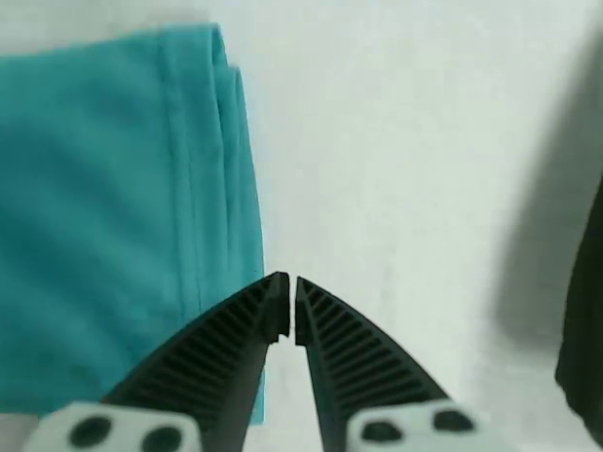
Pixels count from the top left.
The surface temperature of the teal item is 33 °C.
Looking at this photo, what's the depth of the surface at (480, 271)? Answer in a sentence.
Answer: Relative to the camera, the surface at (480, 271) sits at a depth of 7.2 inches.
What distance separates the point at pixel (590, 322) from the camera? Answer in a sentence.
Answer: The point at pixel (590, 322) has a depth from the camera of 5.8 inches.
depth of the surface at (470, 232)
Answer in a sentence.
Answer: From the viewpoint of this photo, the surface at (470, 232) is 7.1 inches away.
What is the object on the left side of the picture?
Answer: A folded teal cloth
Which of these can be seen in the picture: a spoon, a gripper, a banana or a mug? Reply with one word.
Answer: Gripper
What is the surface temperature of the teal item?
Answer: The surface temperature of the teal item is 33 °C.
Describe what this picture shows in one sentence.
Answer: A black gripper with two ribbed fingers points at a pale surface, with a folded teal cloth on the left and something dark at the right edge.
